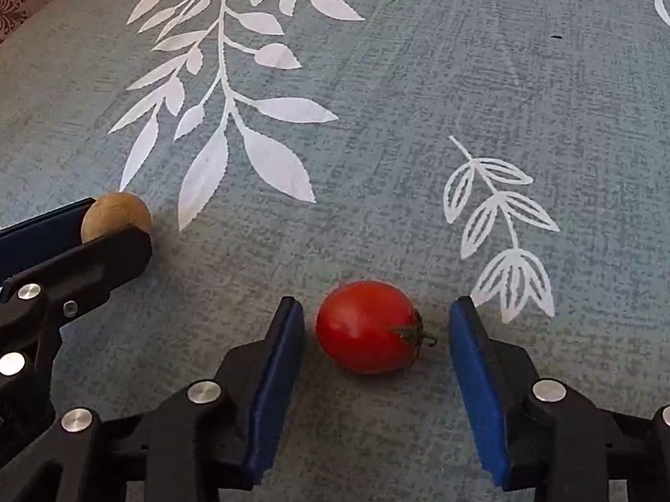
Q: What's the minimum gripper opening that fits around the red tomato at (367,326), in cm? Round it.
A: Close to 3 centimetres.
Q: For this photo, is the tan fruit at (118,210) or the red tomato at (367,326) closer to the camera?
A: Looks like the red tomato.
